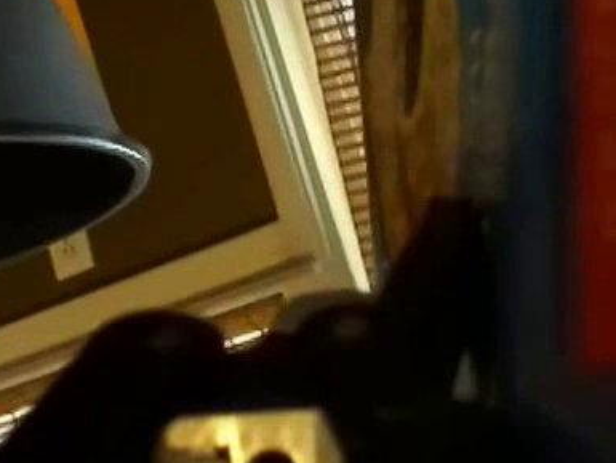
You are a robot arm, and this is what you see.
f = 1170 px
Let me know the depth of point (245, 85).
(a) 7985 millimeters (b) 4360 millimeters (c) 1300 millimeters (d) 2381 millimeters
c
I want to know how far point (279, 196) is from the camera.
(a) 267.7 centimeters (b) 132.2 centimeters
b
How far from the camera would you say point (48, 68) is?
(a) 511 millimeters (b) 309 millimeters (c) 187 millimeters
b
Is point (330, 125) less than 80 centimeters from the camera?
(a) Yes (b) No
b
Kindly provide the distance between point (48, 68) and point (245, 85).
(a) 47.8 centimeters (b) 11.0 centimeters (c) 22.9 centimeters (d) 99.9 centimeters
d
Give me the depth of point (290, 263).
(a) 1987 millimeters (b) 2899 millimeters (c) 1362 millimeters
c
